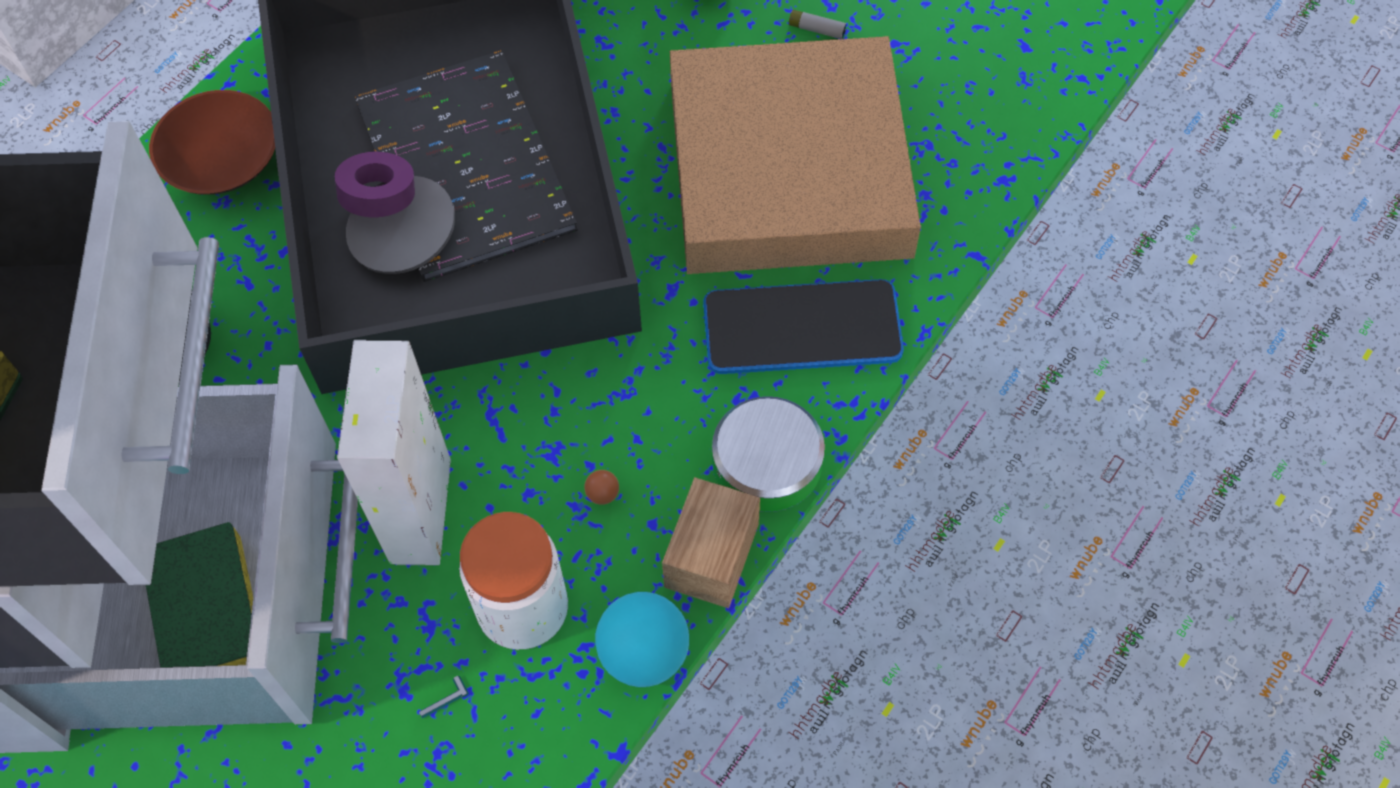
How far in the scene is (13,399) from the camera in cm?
93.3

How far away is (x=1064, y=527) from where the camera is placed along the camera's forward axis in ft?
7.043

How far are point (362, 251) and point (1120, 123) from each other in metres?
1.508

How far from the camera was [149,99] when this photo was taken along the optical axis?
249.8 centimetres

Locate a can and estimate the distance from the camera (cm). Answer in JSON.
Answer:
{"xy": [769, 451], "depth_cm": 119.6}

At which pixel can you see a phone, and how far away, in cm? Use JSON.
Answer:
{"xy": [802, 326], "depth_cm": 127.7}

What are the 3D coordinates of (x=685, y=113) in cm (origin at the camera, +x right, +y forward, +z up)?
(-1.2, 132.7, 23.4)

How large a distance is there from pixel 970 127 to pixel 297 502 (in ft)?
2.155

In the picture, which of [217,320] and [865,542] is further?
[865,542]

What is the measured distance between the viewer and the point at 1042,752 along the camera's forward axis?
6.580ft

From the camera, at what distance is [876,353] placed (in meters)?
1.265

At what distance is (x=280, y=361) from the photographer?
4.188 feet

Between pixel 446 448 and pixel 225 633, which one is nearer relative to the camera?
pixel 225 633

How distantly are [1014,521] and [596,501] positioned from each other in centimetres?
108.0

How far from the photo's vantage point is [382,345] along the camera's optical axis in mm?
1065

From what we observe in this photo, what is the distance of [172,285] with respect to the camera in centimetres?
93.3

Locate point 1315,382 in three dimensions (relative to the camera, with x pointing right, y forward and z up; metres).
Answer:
(0.870, 2.245, 0.016)

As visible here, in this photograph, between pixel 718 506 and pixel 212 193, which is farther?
pixel 212 193

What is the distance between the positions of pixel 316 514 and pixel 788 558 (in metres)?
1.056
